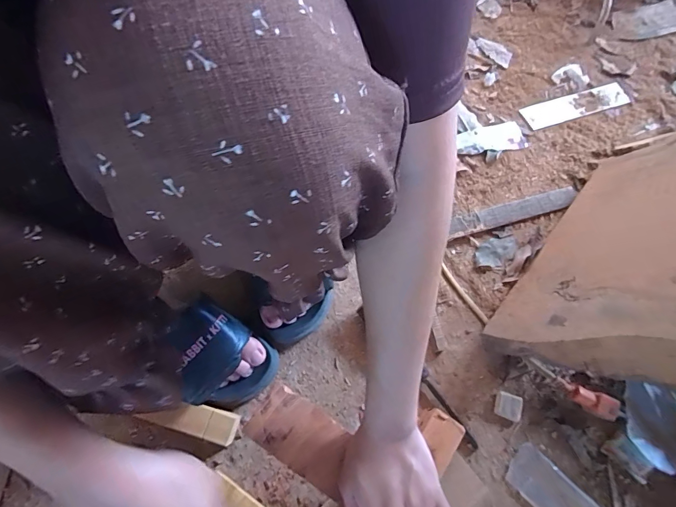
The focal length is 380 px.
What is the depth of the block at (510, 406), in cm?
50.1
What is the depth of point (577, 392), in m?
0.484
